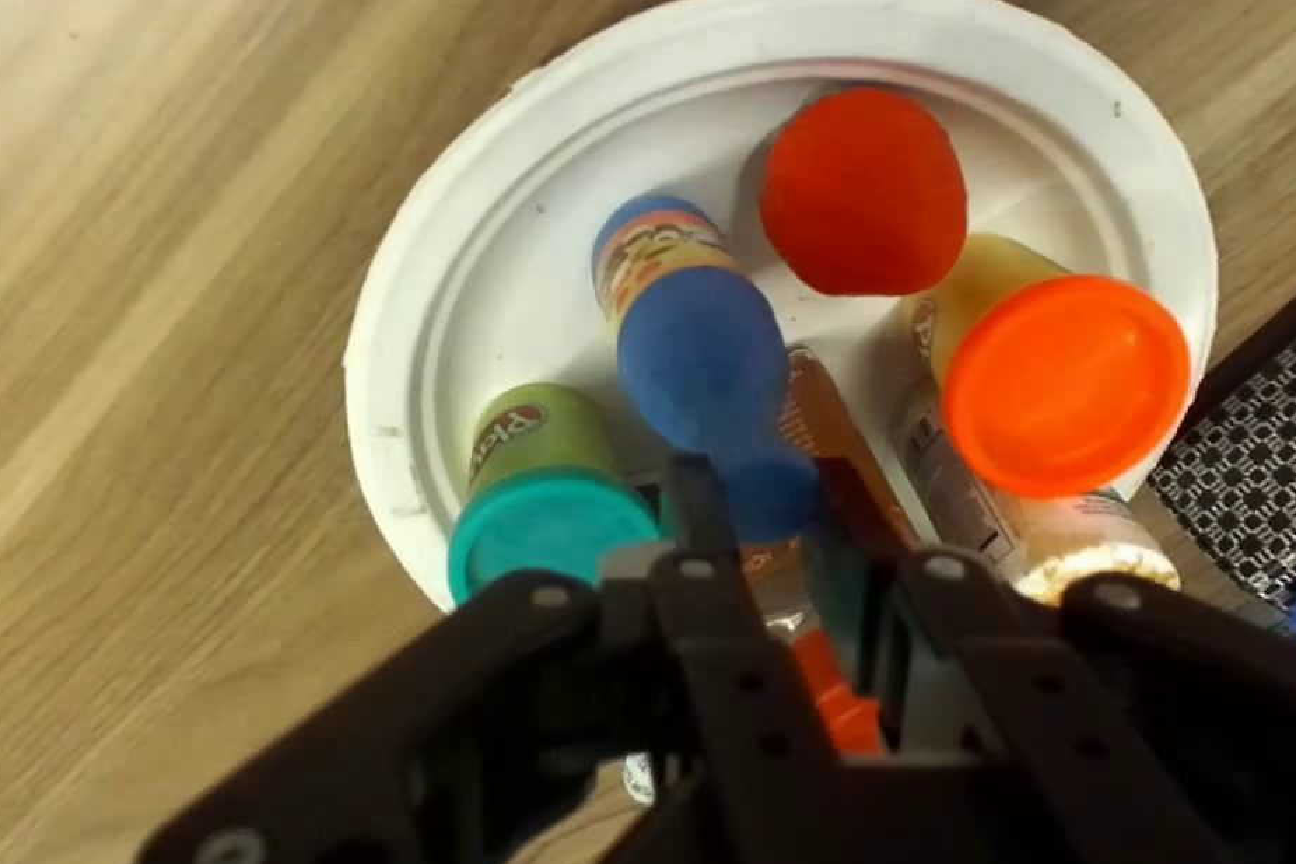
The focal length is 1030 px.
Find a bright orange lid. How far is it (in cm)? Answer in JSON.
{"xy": [1067, 374], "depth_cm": 21.7}
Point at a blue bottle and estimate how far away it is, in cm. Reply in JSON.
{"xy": [700, 342], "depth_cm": 19.1}
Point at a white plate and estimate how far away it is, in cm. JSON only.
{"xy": [657, 104], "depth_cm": 22.8}
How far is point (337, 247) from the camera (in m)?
0.249
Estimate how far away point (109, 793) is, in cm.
35.4
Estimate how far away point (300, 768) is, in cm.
9.2
